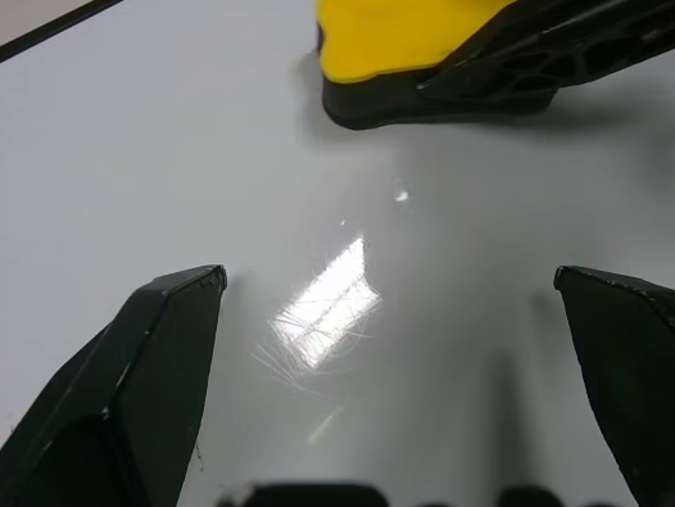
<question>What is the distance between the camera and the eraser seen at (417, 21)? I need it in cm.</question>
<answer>13.1</answer>
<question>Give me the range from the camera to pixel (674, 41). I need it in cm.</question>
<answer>10.9</answer>
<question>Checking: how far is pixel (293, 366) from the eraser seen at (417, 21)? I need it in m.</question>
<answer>0.093</answer>
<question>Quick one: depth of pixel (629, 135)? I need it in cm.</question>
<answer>15.0</answer>
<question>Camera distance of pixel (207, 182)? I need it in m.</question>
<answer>0.129</answer>
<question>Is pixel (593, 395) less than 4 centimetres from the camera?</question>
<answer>No.</answer>
